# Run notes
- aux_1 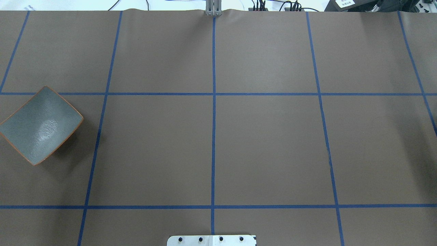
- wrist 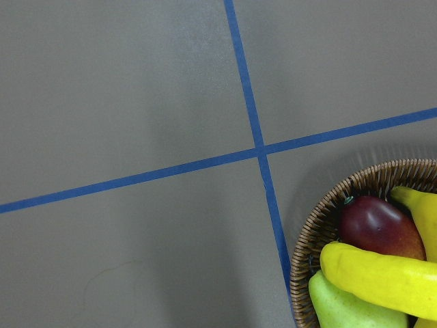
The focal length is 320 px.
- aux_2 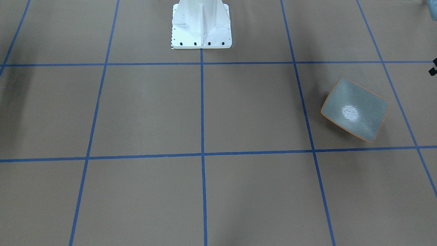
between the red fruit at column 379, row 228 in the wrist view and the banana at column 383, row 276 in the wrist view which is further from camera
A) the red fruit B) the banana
A

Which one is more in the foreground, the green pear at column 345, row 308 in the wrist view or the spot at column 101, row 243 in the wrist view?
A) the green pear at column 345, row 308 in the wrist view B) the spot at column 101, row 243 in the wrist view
A

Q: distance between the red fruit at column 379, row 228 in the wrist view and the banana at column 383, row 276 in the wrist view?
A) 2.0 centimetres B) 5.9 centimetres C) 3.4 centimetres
B

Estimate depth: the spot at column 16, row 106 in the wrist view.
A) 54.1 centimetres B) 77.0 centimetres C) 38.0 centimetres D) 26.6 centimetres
C

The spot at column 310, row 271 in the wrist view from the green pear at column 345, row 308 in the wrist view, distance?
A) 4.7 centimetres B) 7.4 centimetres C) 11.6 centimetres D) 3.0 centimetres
A

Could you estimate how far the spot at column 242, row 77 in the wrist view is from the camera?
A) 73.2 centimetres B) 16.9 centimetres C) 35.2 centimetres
C

